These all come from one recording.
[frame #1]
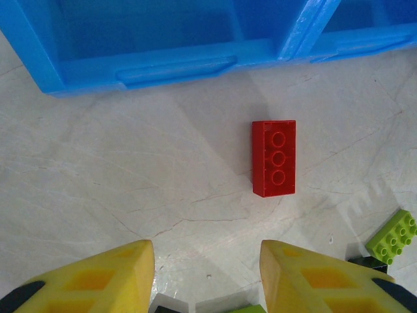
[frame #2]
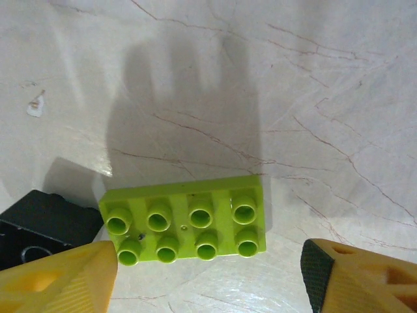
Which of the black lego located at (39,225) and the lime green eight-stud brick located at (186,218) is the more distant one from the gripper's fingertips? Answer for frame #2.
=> the black lego
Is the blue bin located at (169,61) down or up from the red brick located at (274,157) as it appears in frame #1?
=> up
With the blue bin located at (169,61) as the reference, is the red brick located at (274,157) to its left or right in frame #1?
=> right
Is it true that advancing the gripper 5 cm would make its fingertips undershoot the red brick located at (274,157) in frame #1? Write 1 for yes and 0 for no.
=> 1
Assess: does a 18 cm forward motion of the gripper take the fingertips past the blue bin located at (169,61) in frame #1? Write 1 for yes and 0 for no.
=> 1
